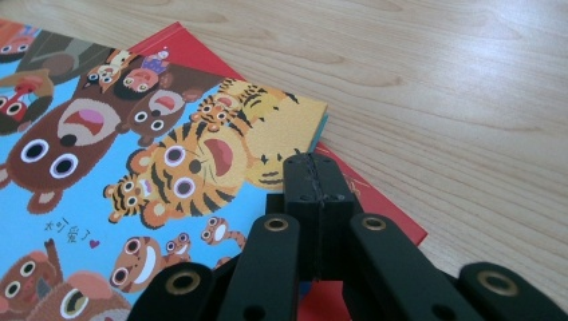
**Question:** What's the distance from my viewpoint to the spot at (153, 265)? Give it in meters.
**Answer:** 0.097 meters

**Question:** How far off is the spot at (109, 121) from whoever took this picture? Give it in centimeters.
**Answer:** 12.8 centimeters

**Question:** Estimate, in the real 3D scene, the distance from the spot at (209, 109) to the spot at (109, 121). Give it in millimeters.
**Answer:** 44 millimeters

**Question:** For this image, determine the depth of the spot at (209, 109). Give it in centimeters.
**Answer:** 13.1 centimeters

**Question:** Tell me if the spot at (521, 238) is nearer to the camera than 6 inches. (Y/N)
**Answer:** Y

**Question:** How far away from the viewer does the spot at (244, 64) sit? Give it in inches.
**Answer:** 6.6 inches

